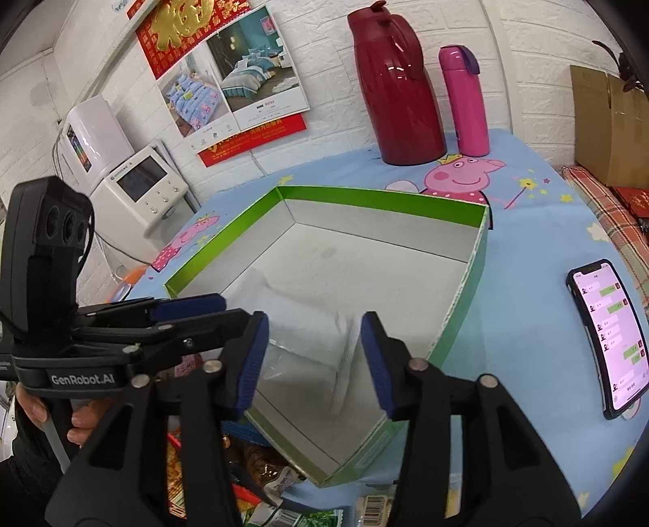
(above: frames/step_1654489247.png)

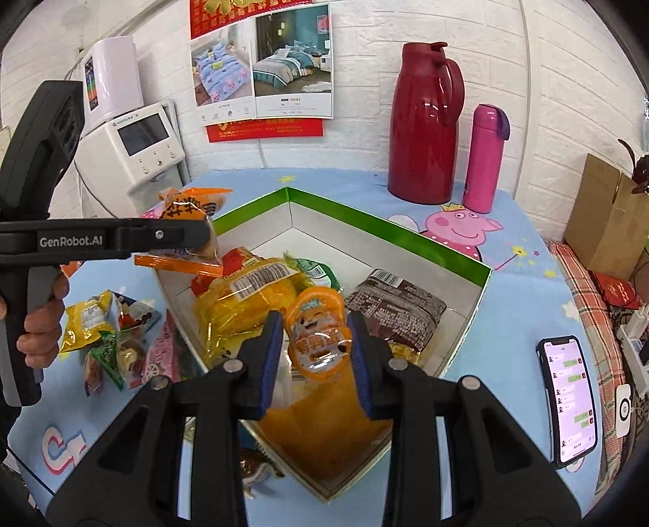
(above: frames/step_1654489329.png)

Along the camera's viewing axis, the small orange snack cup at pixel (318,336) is 0.110 metres out.
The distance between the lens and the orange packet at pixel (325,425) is 0.114 metres.
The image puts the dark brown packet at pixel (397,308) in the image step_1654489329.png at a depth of 0.196 metres.
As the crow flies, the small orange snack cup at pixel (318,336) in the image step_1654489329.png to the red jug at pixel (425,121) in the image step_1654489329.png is 0.396 metres.
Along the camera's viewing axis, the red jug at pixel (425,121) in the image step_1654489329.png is 0.344 metres out.
